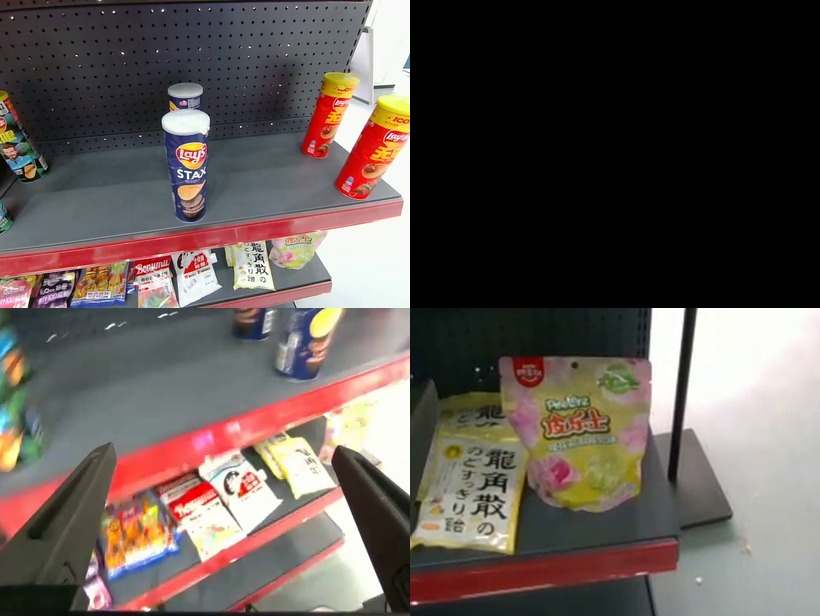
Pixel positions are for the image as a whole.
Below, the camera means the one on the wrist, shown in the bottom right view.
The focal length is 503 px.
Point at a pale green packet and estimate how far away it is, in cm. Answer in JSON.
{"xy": [574, 431], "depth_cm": 59.0}
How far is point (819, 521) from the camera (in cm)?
123.2
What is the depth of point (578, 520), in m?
0.649
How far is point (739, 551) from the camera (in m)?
1.181
